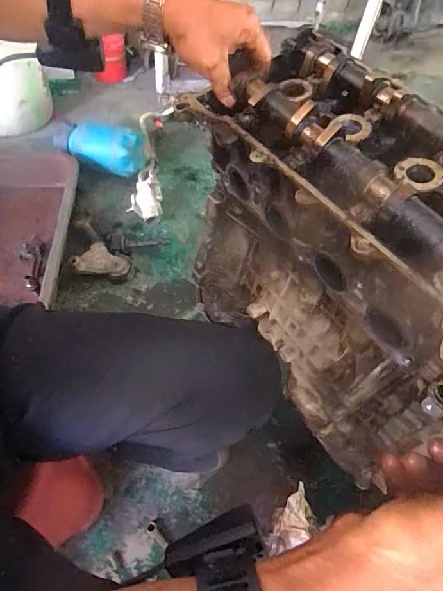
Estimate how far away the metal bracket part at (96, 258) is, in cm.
89.7
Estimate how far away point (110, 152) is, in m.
1.01
